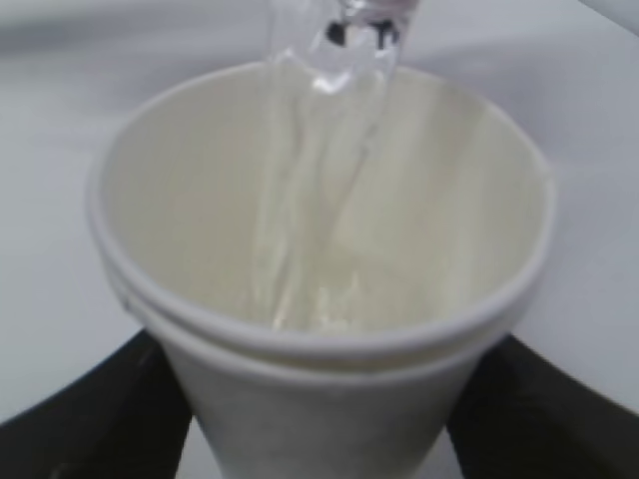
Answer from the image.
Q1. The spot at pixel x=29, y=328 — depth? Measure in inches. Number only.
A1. 7.5

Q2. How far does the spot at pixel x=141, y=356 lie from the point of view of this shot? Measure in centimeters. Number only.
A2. 8.8

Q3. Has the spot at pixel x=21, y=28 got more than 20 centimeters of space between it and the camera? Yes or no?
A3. yes

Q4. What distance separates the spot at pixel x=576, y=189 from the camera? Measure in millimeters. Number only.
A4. 259

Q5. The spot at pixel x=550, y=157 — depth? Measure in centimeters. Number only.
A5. 27.8

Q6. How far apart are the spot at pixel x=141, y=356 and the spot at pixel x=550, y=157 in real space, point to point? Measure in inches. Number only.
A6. 10.1

